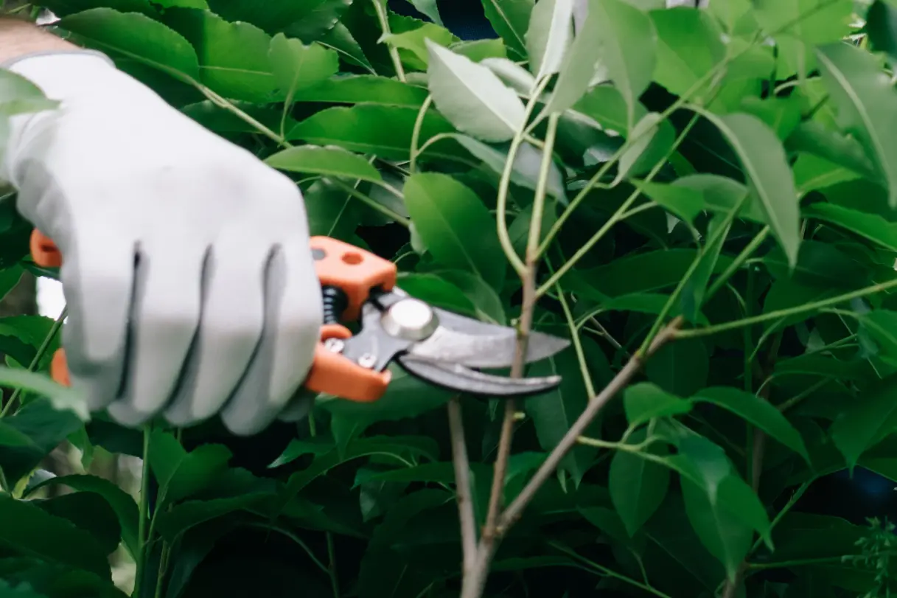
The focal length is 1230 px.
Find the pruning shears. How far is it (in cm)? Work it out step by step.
Position in the image: (385, 332)
Edge pixels: (35, 260), (560, 377)
Size in pixels = sqrt((560 - 35)^2 + (377 - 260)^2) = 538 px
Physical size: about 19.8 cm
Depth = focal length * physical size / size in pixels = 1230 * 19.8 / 538 = 45.3 cm
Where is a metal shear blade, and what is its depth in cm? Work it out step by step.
Position in the image: (455, 346)
Edge pixels: (363, 318), (560, 379)
Size in pixels = sqrt((560 - 363)^2 + (379 - 318)^2) = 206 px
Physical size: about 7.6 cm
Depth = focal length * physical size / size in pixels = 1230 * 7.6 / 206 = 45.4 cm
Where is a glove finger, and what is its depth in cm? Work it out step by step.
Position in the image: (279, 341)
Edge pixels: (252, 432), (306, 238)
Size in pixels = sqrt((306 - 252)^2 + (432 - 238)^2) = 201 px
Physical size: about 7.1 cm
Depth = focal length * physical size / size in pixels = 1230 * 7.1 / 201 = 43.4 cm
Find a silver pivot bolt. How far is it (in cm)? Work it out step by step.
Position in the image: (410, 320)
Edge pixels: (380, 320), (438, 321)
Size in pixels = sqrt((438 - 380)^2 + (321 - 320)^2) = 58 px
Physical size: about 2.2 cm
Depth = focal length * physical size / size in pixels = 1230 * 2.2 / 58 = 46.7 cm
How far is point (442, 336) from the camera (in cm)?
45.8
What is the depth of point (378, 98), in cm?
52.4
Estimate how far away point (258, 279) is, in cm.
43.3
